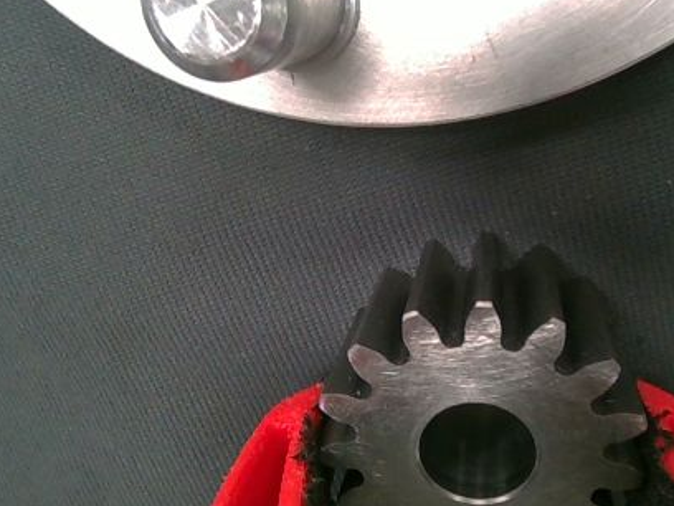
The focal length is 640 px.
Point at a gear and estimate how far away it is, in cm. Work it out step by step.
Position in the image: (466, 394)
Endpoints: (329, 462), (615, 360)
Size in pixels = √((615 - 329)² + (462 - 360)²) = 304 px
Real size ≈ 3.9 cm
Depth = focal length · real size / size in pixels = 640 · 3.9 / 304 = 8.2 cm
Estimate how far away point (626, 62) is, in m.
0.08
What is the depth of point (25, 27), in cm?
9.2
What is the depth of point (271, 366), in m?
0.11
